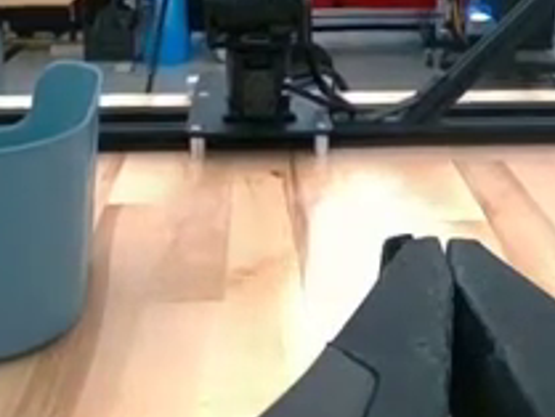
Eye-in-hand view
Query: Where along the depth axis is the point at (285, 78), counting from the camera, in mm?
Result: 768 millimetres.
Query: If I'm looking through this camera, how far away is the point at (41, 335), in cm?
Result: 47.8 centimetres.
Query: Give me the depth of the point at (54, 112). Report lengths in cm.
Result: 55.8 centimetres.
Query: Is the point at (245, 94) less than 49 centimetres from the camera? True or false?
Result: False.
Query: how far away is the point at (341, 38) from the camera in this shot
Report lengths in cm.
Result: 454.8 centimetres.
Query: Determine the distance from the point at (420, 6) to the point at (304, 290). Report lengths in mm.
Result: 4197 millimetres.
